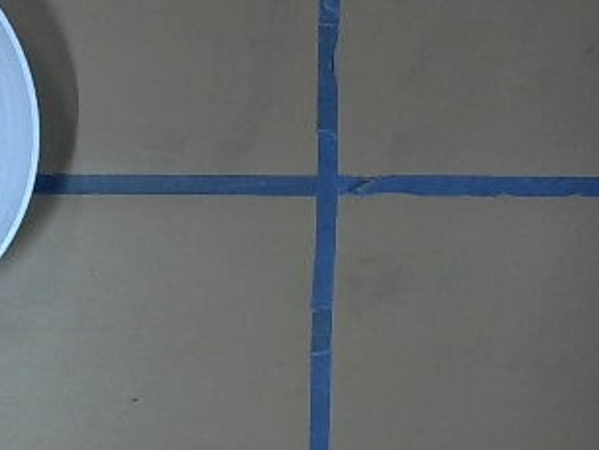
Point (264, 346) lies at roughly 45.9 centimetres from the camera.
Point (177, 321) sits 45.3 centimetres from the camera.
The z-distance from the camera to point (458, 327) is 46.5 centimetres.
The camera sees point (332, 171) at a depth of 44.7 centimetres.
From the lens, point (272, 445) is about 46.8 centimetres away.
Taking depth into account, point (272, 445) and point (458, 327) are 11.1 centimetres apart.
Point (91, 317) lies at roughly 45.0 centimetres from the camera.
